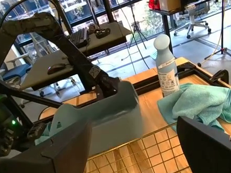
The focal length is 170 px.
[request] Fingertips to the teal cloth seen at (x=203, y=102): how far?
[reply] 41.3 centimetres.
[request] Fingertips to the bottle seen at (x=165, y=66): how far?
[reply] 41.8 centimetres.
